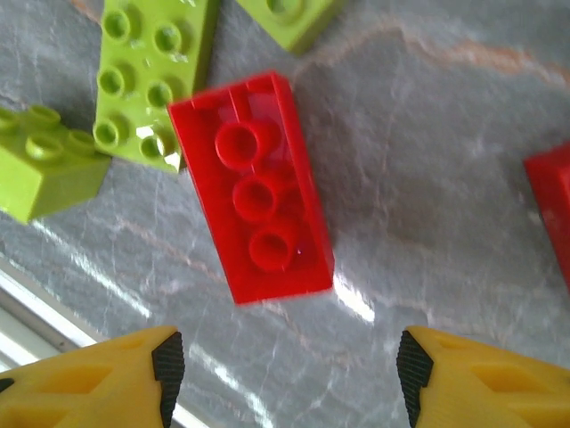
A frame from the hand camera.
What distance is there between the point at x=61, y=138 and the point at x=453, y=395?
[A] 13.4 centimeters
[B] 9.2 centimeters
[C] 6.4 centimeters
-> [A]
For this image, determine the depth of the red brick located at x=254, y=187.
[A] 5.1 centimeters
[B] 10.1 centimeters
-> [B]
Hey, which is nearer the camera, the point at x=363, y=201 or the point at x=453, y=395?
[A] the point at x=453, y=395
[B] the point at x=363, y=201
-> [A]
